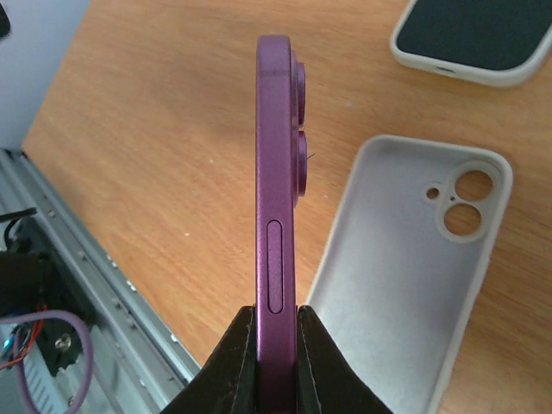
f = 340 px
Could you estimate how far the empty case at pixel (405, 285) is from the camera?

The camera's distance to the empty case at pixel (405, 285) comes out to 170 millimeters.

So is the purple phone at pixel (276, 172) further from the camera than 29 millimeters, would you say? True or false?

true

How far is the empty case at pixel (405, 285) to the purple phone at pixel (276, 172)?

As the crow flies, the empty case at pixel (405, 285) to the purple phone at pixel (276, 172) is 130 millimeters.

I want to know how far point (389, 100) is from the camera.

The depth at point (389, 100) is 200 millimeters.

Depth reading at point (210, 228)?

Point (210, 228) sits 254 millimeters from the camera.

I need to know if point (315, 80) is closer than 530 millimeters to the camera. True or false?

true

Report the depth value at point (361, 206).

The image puts point (361, 206) at a depth of 193 millimeters.

